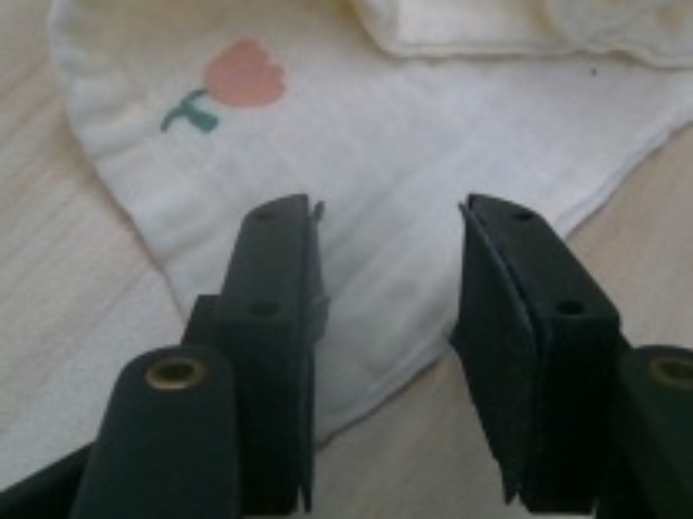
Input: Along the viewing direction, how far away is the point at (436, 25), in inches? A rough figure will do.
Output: 5 inches
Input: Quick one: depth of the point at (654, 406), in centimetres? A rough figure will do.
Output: 7 centimetres
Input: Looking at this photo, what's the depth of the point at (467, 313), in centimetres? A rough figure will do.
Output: 9 centimetres
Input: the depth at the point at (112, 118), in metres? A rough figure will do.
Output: 0.10 metres
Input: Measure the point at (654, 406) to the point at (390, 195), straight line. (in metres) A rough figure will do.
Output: 0.05 metres
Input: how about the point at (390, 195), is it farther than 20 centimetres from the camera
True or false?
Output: false
